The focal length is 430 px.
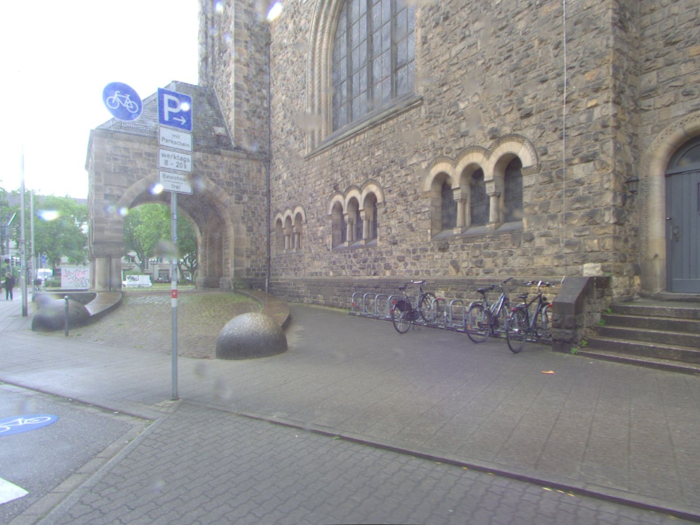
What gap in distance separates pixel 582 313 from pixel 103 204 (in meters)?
17.4

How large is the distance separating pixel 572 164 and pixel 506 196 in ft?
6.19

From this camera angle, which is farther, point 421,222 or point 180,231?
point 180,231

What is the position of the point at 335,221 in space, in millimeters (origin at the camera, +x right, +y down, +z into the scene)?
(-530, -1454, 15904)

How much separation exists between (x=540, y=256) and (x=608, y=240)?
4.50 ft

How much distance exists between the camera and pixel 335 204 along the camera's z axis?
15.8m

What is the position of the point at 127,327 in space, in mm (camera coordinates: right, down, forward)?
(-5779, 1629, 11482)

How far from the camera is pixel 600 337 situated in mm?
6833

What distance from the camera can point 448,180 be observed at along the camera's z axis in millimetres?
11427

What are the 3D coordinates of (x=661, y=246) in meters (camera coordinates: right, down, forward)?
(5.79, -0.28, 7.70)

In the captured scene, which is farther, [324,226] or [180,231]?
[180,231]

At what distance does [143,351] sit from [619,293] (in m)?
8.96

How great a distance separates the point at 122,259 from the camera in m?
17.8

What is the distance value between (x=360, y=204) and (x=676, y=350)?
32.7 ft

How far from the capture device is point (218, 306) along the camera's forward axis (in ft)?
50.6

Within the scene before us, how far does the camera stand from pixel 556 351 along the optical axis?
22.7ft

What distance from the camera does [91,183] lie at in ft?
70.2

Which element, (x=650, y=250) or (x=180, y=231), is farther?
(x=180, y=231)

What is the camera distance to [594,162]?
7646 mm

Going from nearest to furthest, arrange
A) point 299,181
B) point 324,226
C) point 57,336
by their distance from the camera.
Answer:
point 57,336 → point 324,226 → point 299,181

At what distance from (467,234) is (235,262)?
12.7 m

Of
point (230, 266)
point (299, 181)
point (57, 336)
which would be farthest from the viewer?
point (230, 266)

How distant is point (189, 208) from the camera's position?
979 inches
